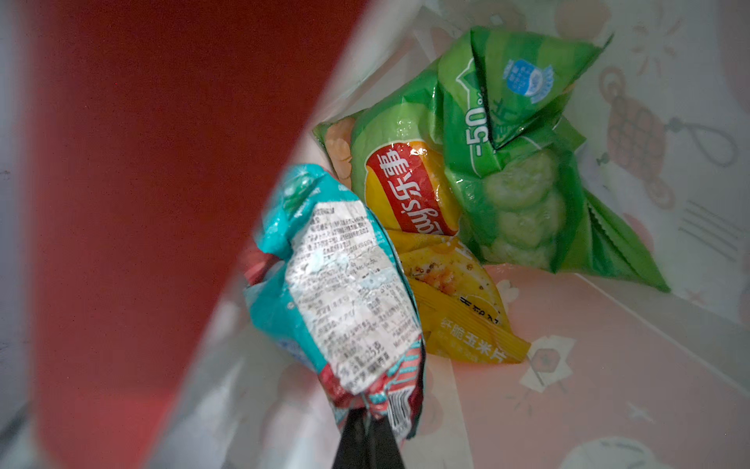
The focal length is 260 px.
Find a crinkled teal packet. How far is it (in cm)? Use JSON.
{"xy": [340, 284], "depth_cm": 8.8}
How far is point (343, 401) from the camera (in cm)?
7.5
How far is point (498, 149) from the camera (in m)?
0.140
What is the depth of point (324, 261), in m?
0.091
